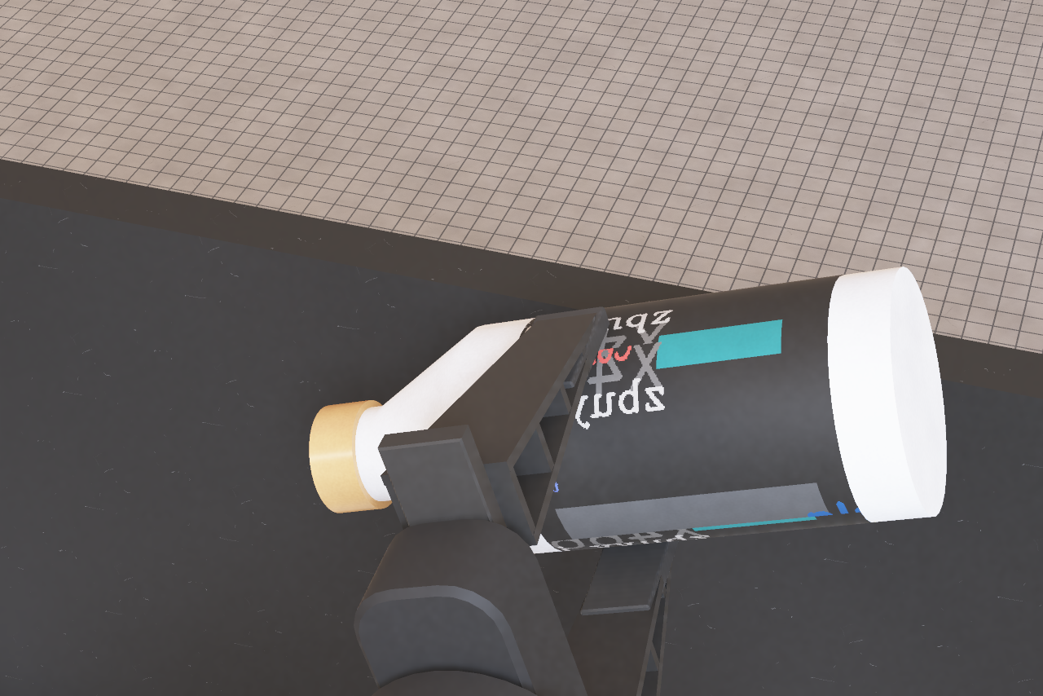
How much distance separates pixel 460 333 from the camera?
60.2 cm

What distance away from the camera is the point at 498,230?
2.500m

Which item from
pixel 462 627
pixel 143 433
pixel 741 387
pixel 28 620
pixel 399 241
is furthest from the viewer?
pixel 28 620

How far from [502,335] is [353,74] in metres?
2.326

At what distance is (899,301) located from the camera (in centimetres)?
48.9

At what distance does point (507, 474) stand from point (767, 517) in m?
0.098

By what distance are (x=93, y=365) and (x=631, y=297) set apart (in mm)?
190

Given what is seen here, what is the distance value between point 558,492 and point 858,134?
222.7cm

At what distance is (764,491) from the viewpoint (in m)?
0.489

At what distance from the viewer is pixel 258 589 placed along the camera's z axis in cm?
70.3

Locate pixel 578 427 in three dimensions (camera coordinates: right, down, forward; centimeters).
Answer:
(1.4, 2.0, 49.9)

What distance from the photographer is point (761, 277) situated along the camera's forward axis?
7.923ft

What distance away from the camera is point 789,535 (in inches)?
23.88

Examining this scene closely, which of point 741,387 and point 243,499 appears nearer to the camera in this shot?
point 741,387

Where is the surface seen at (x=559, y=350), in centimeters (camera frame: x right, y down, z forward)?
(0.9, 0.1, 48.3)

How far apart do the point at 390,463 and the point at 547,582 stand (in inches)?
9.45

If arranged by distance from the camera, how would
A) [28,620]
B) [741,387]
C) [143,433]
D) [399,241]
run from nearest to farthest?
1. [741,387]
2. [399,241]
3. [143,433]
4. [28,620]

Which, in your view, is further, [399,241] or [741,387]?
[399,241]

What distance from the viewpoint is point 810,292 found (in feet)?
1.619

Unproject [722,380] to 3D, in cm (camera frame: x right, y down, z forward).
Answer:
(4.8, 0.8, 48.6)

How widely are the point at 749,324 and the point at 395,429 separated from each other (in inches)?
3.99

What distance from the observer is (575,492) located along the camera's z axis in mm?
503
